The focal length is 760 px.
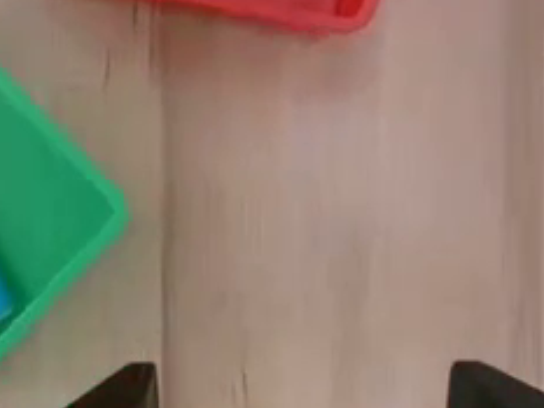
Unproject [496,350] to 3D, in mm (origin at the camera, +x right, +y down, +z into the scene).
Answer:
(80, 53, 271)

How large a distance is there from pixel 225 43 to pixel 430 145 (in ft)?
0.277

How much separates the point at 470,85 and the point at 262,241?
93 mm

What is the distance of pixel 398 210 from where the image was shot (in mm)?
277

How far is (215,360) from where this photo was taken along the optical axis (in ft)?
0.915

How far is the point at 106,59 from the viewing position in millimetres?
290

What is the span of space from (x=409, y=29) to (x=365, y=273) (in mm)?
90

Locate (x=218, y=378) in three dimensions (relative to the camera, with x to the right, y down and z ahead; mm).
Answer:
(-20, 66, 278)

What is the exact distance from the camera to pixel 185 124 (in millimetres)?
286

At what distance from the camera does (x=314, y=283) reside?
10.93 inches

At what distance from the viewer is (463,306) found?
273mm

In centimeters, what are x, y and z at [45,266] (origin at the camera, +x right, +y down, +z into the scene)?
(-8.7, 2.4, 28.4)

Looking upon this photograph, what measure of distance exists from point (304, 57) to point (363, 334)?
104 mm

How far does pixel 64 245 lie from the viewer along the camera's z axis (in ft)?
0.931

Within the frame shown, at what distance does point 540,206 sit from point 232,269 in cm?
11.3

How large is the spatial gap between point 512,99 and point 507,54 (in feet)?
0.052

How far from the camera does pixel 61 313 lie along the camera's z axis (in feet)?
0.935

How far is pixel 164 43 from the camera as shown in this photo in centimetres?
28.8
